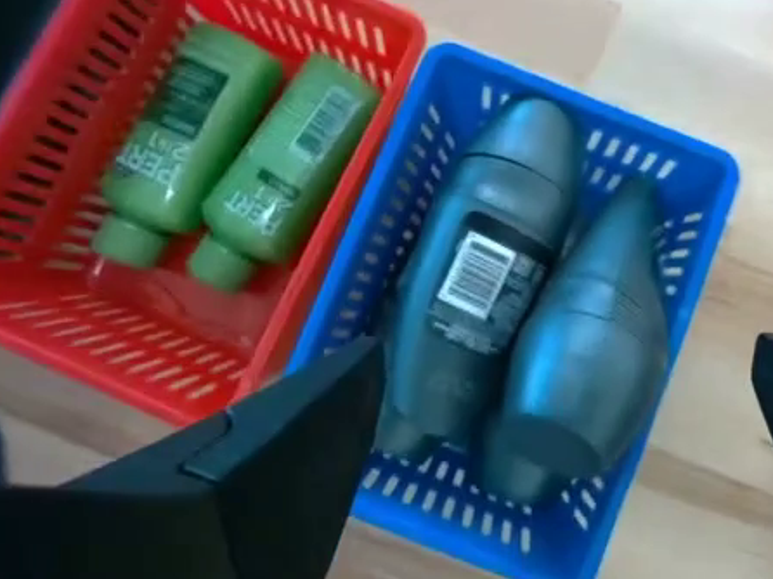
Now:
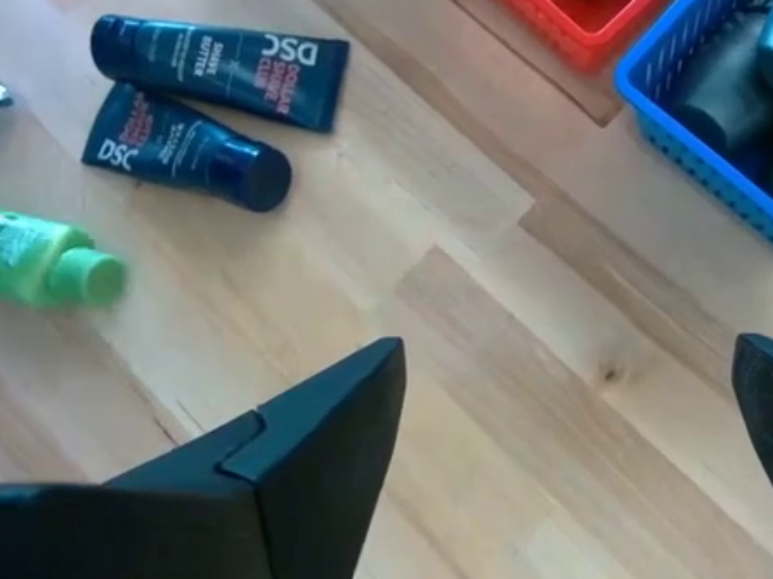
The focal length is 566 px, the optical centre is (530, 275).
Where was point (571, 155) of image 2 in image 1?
hidden
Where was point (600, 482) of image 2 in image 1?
out of view
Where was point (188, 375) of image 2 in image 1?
out of view
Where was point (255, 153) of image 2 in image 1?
out of view
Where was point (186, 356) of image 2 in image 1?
out of view
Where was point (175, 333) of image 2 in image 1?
out of view
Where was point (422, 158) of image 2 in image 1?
hidden
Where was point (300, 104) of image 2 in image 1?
out of view
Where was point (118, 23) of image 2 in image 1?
out of view
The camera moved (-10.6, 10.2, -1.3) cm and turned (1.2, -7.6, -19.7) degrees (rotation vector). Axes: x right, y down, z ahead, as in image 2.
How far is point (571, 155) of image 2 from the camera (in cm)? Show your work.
Match in image 1: hidden, so can't triangulate
Depth by eye ≈ 25.0 cm
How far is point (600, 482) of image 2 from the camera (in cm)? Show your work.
Match in image 1: out of view, so can't triangulate
Depth by eye ≈ 23.3 cm
